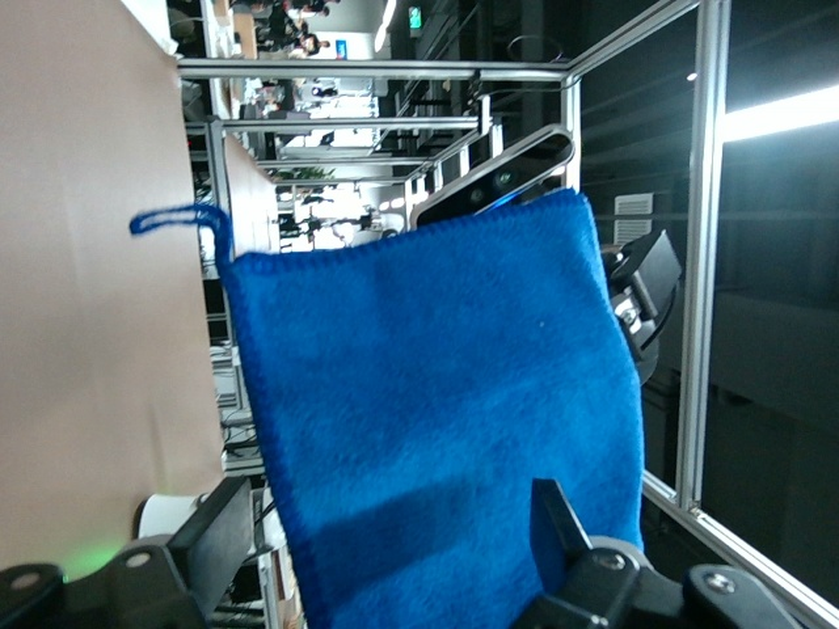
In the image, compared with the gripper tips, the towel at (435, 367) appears higher.
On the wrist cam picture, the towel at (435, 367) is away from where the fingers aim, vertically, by 0.046 m up.
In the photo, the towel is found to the right of the gripper.
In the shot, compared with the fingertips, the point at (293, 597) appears lower.
